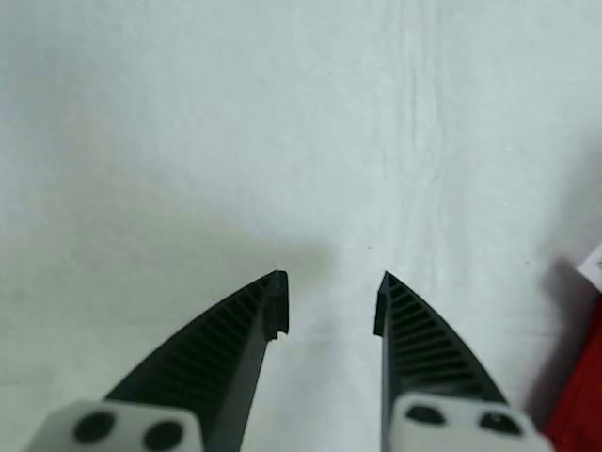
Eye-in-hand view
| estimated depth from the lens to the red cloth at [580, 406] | 5.8 in |
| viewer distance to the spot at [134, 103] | 6.1 in |
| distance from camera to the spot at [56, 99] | 6.1 in |
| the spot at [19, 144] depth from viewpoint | 6.1 in |
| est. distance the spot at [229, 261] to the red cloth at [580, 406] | 5.3 in |
